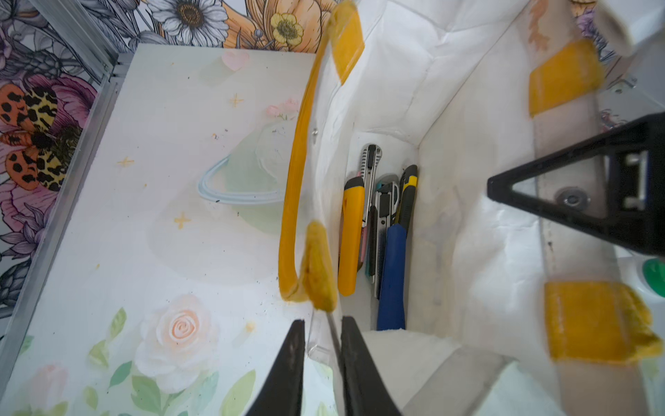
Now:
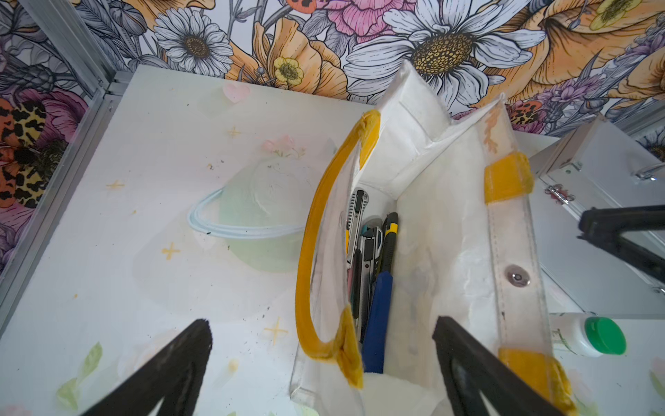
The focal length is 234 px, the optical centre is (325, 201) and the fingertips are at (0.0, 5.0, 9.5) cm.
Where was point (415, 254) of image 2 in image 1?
[441, 200]
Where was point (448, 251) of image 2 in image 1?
[477, 181]
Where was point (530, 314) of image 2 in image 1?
[588, 240]
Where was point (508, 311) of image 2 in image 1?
[557, 240]
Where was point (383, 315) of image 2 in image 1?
[398, 266]
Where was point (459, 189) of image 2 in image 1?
[495, 108]
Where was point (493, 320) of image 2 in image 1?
[537, 252]
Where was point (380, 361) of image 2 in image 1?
[401, 318]
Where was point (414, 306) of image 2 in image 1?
[440, 255]
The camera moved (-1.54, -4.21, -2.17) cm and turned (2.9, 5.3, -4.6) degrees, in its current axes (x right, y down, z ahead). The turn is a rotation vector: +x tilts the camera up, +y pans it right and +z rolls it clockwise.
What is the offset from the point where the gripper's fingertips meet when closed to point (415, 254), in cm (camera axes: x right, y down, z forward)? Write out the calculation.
Match in image 1: (441, 200)
Lens distortion: small, but non-square pixels can throw off triangulation
Estimated depth ≈ 31.9 cm
Right of the camera ≈ 12.3 cm
Down from the camera ≈ 6.8 cm
Offset = (right, down, depth) - fingertips = (12.3, 6.8, 31.9) - (0.0, 5.0, 9.5) = (12.3, 1.8, 22.4) cm
If I closed now, would that point be between the fingertips? no
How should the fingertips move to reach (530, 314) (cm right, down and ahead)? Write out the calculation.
Match in image 1: (588, 240)
Lens distortion: small, but non-square pixels can throw off triangulation
Estimated depth ≈ 17.6 cm
Right of the camera ≈ 15.5 cm
Down from the camera ≈ 8.0 cm
Offset = (right, down, depth) - fingertips = (15.5, 8.0, 17.6) - (0.0, 5.0, 9.5) = (15.5, 3.0, 8.1) cm
If I closed now, would that point be between the fingertips? no
